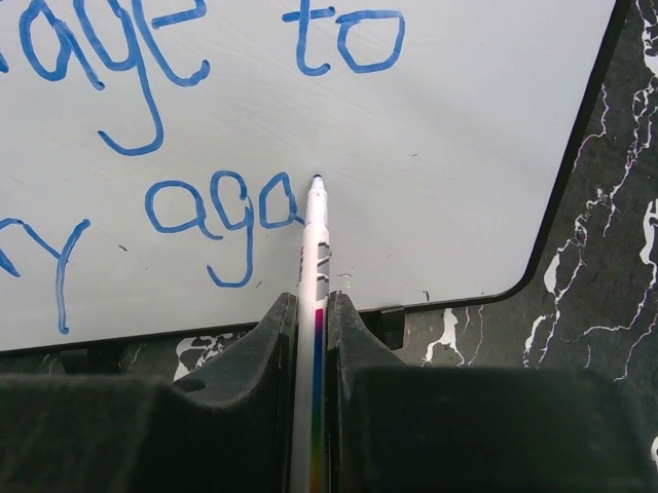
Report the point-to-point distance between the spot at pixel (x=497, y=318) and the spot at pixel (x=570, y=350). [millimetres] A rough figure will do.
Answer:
Somewhere around 50 mm.
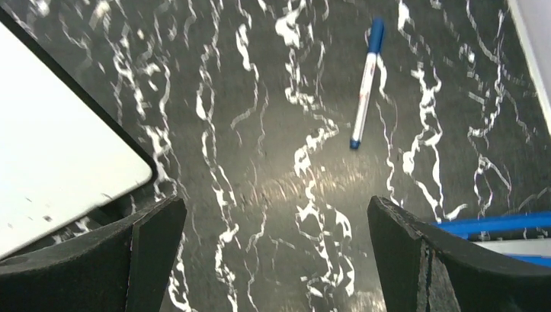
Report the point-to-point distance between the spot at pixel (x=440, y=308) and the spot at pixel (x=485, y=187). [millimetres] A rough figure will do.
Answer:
Somewhere around 282 mm.
